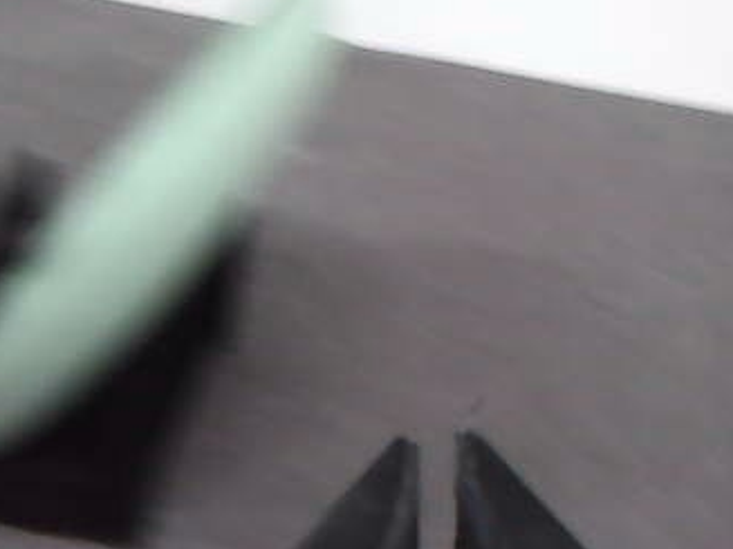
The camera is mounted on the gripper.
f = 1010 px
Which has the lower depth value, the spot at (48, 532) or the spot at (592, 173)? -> the spot at (48, 532)
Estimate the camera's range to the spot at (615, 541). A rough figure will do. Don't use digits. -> three hundred fifty-six millimetres
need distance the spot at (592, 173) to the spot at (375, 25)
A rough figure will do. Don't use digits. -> two hundred eleven millimetres
